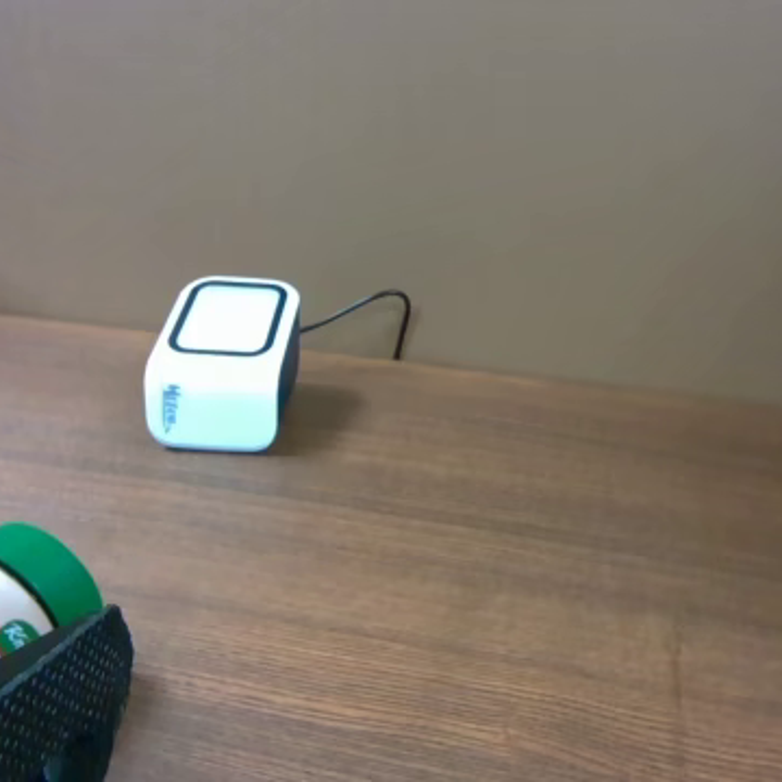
The green lid at column 20, row 546 is located 11 inches from the end effector's fingertips.
